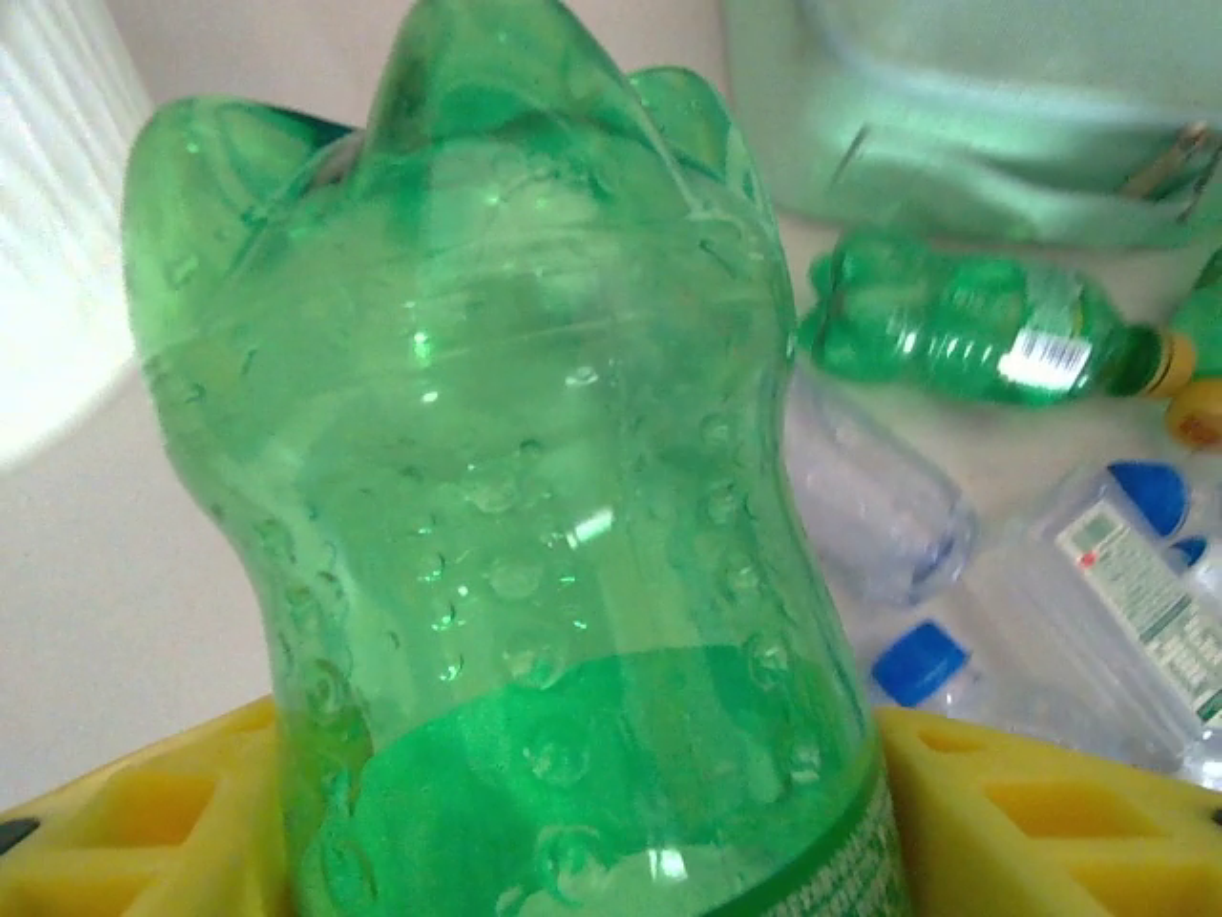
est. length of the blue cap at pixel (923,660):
0.030 m.
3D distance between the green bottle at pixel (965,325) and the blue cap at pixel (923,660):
0.122 m.
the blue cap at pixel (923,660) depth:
0.254 m.
